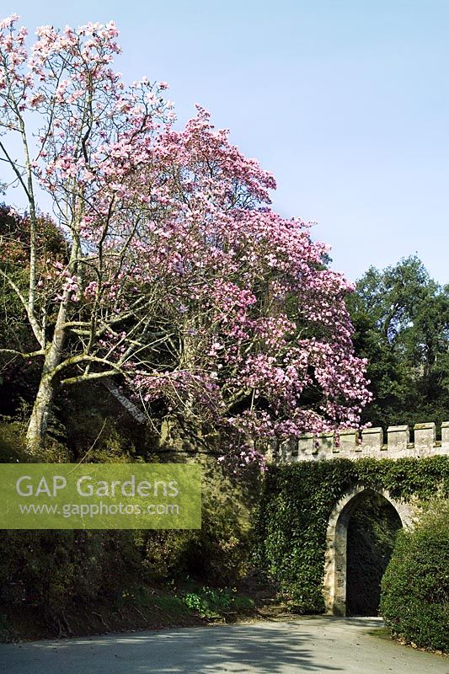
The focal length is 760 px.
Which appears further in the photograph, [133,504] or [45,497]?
[133,504]

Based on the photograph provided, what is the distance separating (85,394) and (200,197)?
223 inches

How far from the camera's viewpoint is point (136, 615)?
14.0 m

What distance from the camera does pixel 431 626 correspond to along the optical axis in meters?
12.9

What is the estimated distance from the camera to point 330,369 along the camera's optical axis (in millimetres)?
19781

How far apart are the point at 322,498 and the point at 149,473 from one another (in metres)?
4.49

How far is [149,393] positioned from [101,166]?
538cm

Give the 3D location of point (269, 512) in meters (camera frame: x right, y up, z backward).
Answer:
(1.15, -4.45, -19.20)

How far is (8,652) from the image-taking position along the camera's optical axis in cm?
1003

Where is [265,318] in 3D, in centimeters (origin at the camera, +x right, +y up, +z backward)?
(105, 46, -1931)

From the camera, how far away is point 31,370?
1730 cm

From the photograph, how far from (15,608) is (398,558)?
6924 mm

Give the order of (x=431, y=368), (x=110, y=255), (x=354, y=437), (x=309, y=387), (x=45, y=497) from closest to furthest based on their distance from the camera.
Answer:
1. (x=45, y=497)
2. (x=110, y=255)
3. (x=354, y=437)
4. (x=309, y=387)
5. (x=431, y=368)

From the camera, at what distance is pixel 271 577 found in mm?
18578

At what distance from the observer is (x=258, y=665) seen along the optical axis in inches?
390

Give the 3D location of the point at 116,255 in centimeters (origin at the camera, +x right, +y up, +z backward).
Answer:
(-208, 156, -1459)

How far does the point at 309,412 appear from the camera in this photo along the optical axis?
19562 millimetres

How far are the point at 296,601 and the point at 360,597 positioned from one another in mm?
2769

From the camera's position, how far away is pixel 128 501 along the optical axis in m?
15.4

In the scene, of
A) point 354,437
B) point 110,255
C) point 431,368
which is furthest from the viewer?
point 431,368

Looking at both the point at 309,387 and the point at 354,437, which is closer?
the point at 354,437

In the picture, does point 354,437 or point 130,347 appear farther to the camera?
point 354,437

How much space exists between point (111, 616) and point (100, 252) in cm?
643
